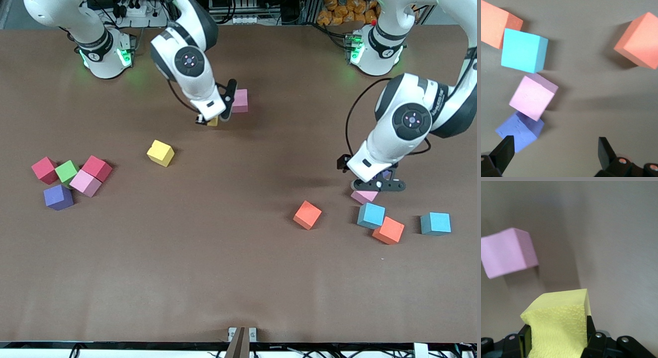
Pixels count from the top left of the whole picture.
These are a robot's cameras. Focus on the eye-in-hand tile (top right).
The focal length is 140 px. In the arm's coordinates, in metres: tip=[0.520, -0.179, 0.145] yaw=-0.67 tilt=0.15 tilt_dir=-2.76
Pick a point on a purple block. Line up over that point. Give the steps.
Purple block: pixel (520, 131)
Where the gripper would land: (565, 103)
Offset right in the image ~ -0.084 m
Offset up in the image ~ -0.037 m
Image right, in the arm's axes = (cos(yaw), sin(yaw)) = (cos(-0.67), sin(-0.67)) = (0.784, -0.621)
Image up, in the arm's axes = (-sin(yaw), cos(yaw)) = (0.621, 0.784)
Move = offset right * image right + offset up * image up = -0.084 * (0.784, -0.621) + (-0.037) * (0.621, 0.784) = (-0.089, 0.023) m
Goal = tip + move = (0.520, -0.179) + (-0.089, 0.023) = (0.431, -0.156) m
Length of the move = sqrt((-0.089)**2 + 0.023**2) = 0.092 m
Lined up to begin with (within 0.02 m)? 0.092 >= 0.02, so no
